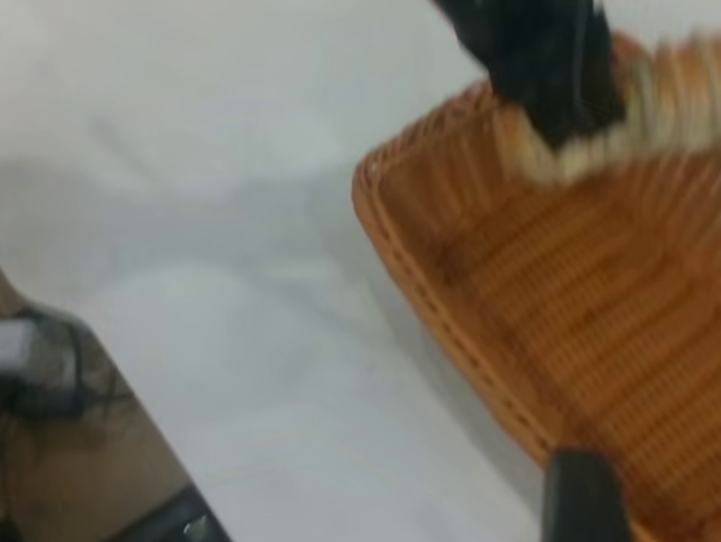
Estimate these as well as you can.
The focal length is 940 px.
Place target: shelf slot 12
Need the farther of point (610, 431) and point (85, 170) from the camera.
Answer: point (85, 170)
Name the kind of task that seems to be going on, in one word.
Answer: Grasping
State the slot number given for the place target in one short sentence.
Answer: The place target is slot 12.
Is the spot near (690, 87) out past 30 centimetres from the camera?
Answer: Yes.
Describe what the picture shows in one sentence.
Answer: A blurry view looks down on a brown woven basket on a white surface, with a dark gripper near a striped, orange-and-cream item at the basket's edge.
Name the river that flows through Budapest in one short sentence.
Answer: The Danube flows through Budapest.
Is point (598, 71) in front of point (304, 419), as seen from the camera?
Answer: Yes.
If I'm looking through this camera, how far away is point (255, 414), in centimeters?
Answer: 54.8
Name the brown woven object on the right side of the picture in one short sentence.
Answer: It is a wicker-style basket.
